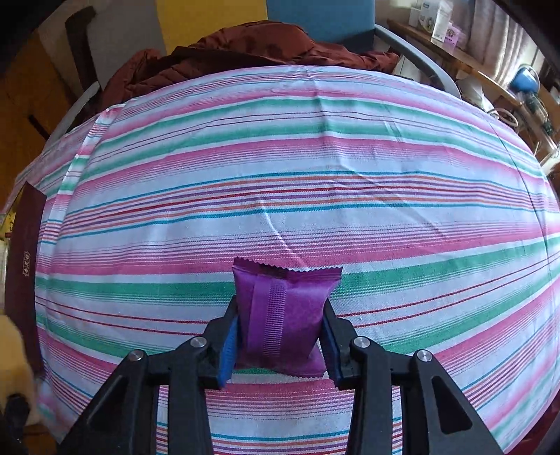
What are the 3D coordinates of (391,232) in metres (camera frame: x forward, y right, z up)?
(0.134, 0.077, 0.009)

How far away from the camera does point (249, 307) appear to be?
0.10 metres

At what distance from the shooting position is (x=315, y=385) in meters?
0.10

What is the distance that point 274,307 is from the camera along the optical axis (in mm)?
103

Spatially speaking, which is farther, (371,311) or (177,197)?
(177,197)

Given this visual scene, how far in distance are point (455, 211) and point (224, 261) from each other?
7.39 inches

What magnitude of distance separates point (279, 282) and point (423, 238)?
0.360ft

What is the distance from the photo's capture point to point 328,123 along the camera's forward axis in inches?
6.75

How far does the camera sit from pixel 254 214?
0.472ft

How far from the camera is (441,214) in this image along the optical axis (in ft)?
0.45

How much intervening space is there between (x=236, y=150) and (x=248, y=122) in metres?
0.04

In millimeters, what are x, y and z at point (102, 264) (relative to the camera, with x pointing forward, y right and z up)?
(136, -149, -16)

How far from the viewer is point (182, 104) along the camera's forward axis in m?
0.20

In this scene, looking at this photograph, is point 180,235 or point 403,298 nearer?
point 403,298

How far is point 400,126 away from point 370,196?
0.11 m

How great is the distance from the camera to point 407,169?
15.1cm

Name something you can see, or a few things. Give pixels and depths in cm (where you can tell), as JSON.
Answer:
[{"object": "cloth", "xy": [280, 158], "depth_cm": 15.9}, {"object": "purple snack packet", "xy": [284, 315], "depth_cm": 10.3}, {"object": "dark brown flat box", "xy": [25, 266]}]

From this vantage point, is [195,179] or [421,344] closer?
[421,344]
